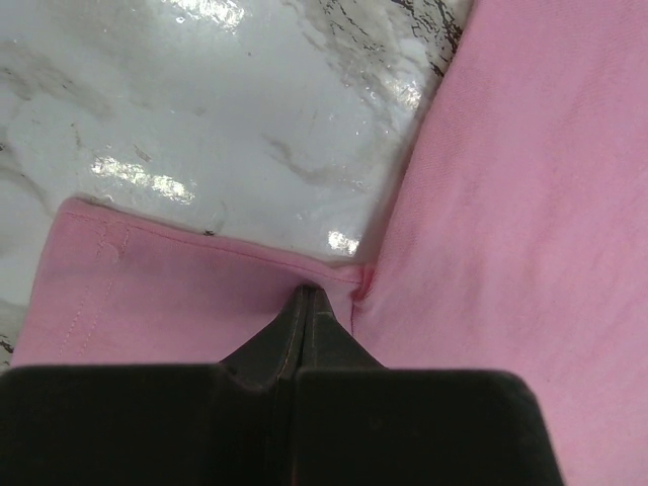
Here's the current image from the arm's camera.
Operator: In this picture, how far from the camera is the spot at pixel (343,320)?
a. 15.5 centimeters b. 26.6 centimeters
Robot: a. 15.5 centimeters
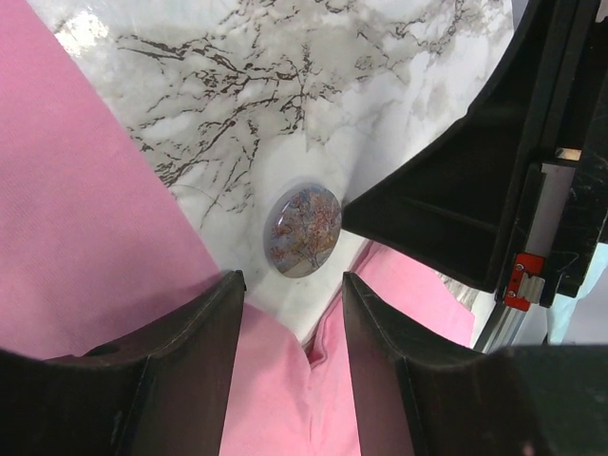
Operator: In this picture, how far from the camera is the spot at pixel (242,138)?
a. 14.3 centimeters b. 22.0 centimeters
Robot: a. 14.3 centimeters
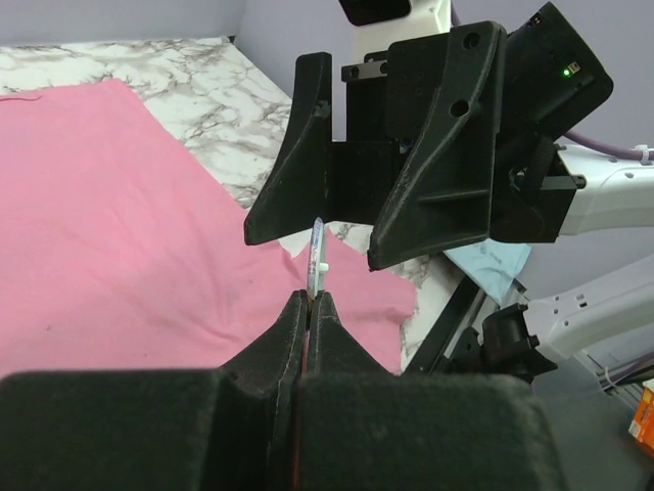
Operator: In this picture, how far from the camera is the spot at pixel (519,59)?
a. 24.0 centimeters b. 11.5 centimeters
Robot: a. 24.0 centimeters
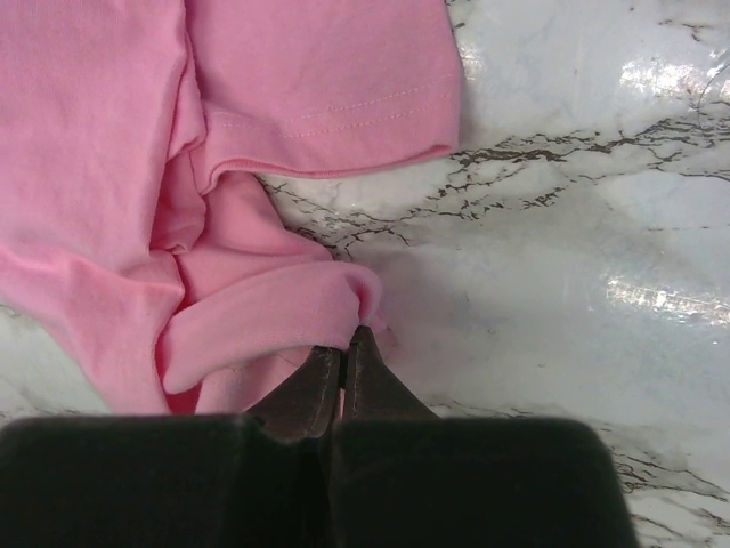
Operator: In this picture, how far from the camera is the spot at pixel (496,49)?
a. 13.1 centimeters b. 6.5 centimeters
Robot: a. 13.1 centimeters
